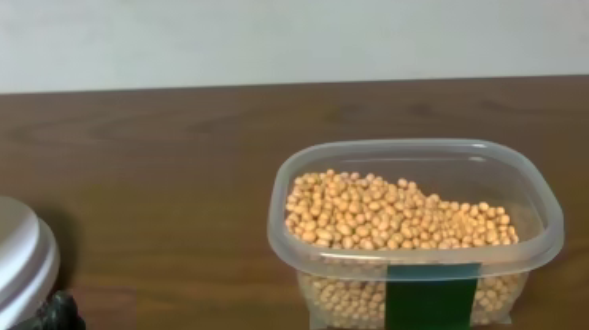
The depth of the spot at (140, 40) is 59 cm.
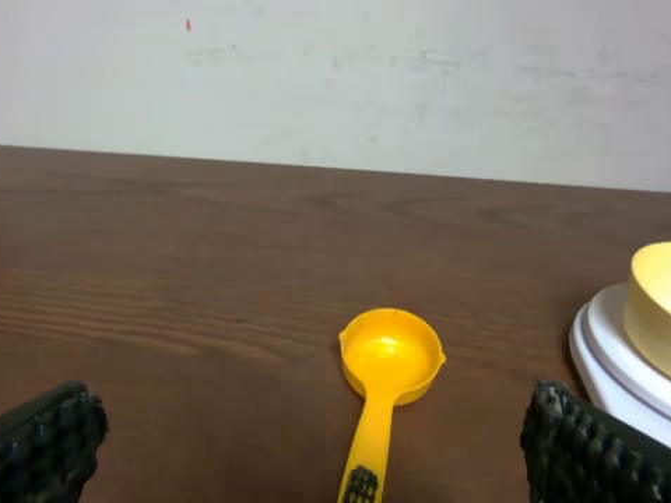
The depth of the spot at (421, 282) is 41 cm.
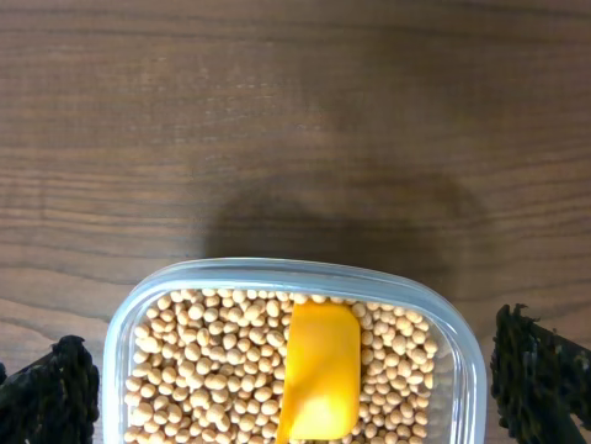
The depth of the spot at (489, 236) is 23 cm.
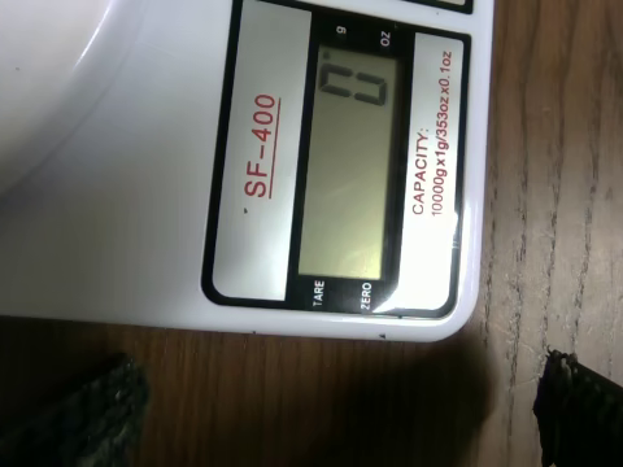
The depth of the spot at (362, 59) is 10 cm.
